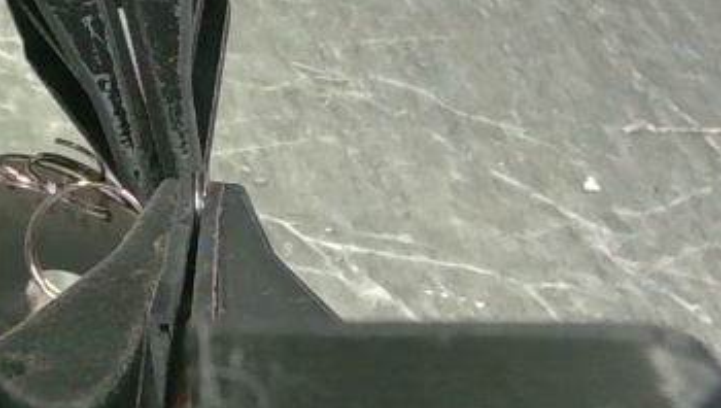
In this image, the depth of the surface at (73,207) is roughly eighteen inches.
Between the surface at (301,95) and the surface at (108,19), the one more in the foreground is the surface at (108,19).
Looking through the camera, the surface at (548,165) is about twenty-four inches away.
Looking at the surface at (128,270) and the surface at (394,116), what sits nearer the lens is the surface at (128,270).
From where the picture was taken, the surface at (139,85) is about six inches away.
